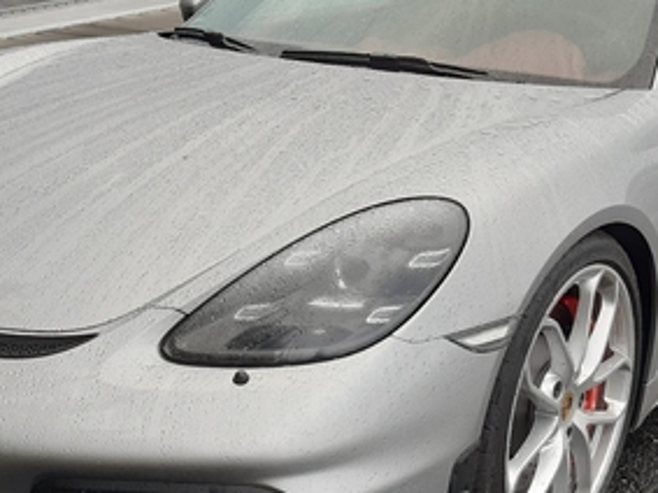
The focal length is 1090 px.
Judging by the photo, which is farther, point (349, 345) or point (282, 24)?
point (282, 24)

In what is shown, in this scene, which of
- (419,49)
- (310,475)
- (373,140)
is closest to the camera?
(310,475)

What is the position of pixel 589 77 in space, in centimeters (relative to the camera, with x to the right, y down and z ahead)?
(61, -40, 254)

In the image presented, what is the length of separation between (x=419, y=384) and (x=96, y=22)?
4695mm

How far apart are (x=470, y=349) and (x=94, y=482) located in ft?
2.05

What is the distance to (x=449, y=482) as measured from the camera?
1775mm

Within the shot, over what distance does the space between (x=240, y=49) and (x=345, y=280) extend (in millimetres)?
1285

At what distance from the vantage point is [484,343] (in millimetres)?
1798

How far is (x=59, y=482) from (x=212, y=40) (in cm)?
168

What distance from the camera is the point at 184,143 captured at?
7.27 ft

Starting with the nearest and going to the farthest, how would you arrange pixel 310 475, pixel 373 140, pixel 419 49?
pixel 310 475 → pixel 373 140 → pixel 419 49

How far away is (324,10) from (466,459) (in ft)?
5.15

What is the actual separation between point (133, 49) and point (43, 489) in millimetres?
1618

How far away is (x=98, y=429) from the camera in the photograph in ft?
5.25

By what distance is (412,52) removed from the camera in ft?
8.82

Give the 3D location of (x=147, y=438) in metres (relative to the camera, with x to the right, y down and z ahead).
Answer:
(-0.26, 0.28, 1.59)

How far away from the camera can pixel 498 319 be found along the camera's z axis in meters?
1.82

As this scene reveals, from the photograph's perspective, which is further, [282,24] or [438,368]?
[282,24]

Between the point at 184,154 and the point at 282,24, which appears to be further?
the point at 282,24

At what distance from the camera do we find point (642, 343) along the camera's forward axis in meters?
2.38

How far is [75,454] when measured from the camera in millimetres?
1596

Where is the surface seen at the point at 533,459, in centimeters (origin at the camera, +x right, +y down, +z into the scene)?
(39, 41, 211)

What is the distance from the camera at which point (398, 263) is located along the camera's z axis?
1.80 m
